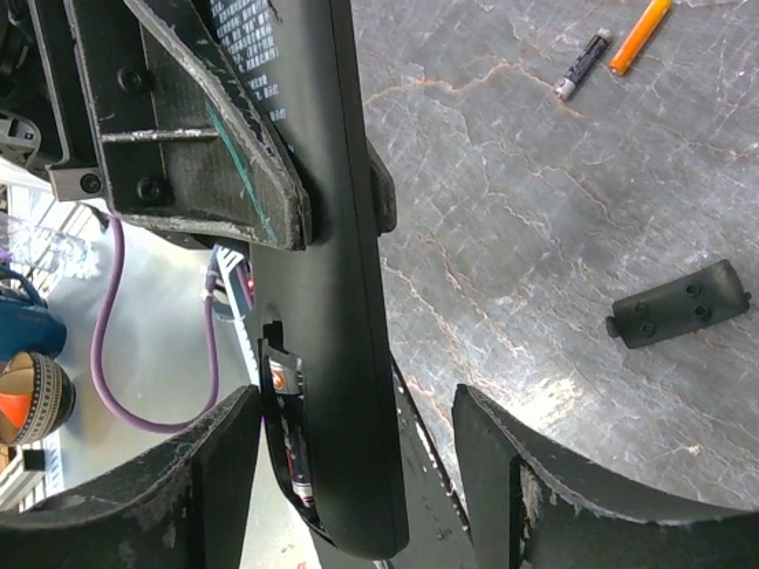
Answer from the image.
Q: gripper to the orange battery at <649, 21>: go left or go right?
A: right
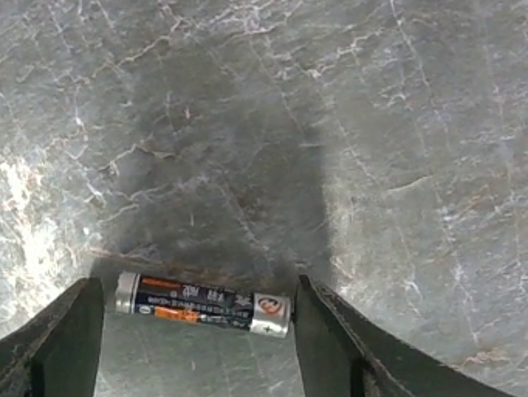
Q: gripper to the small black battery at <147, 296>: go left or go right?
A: left
